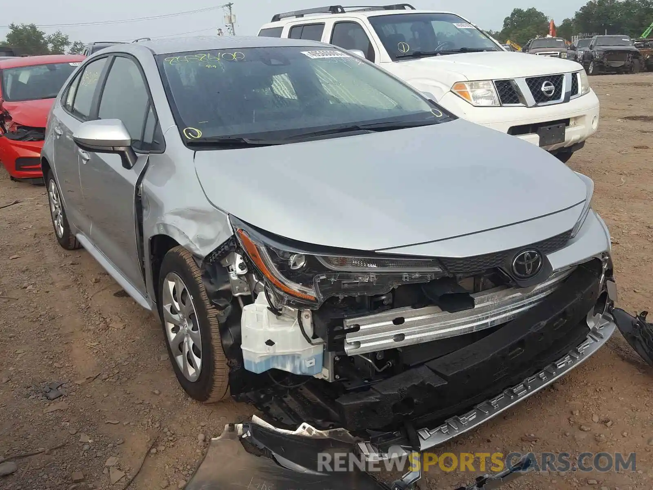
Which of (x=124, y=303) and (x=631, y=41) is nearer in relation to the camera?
(x=124, y=303)

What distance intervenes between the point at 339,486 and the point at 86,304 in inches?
108

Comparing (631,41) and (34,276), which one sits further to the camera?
(631,41)

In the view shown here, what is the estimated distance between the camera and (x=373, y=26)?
7.26 m

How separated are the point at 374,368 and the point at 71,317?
8.45 feet

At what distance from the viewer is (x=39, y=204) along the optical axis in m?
7.07

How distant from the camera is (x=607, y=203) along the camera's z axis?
19.2ft

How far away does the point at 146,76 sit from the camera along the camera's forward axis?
3242mm

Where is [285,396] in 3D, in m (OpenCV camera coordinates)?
(-0.16, 0.61, 2.44)

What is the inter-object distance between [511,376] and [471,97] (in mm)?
4062

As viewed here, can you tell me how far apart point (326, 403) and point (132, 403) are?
1.25 m

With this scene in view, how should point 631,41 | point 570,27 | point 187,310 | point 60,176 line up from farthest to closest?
point 570,27, point 631,41, point 60,176, point 187,310

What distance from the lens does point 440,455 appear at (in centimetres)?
257

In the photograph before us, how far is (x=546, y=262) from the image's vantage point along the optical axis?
2387 millimetres

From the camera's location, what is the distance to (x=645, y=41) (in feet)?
84.9

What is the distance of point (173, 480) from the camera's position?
252cm

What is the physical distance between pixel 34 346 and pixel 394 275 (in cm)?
258

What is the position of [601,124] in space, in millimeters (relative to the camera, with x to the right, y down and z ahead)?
(4811, -2108, 10508)

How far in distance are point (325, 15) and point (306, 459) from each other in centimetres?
689

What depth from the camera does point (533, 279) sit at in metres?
2.35

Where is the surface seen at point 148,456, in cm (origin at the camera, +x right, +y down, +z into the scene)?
(-79, 94, 267)

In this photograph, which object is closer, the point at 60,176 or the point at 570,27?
the point at 60,176

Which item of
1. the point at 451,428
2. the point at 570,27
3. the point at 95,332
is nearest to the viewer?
the point at 451,428
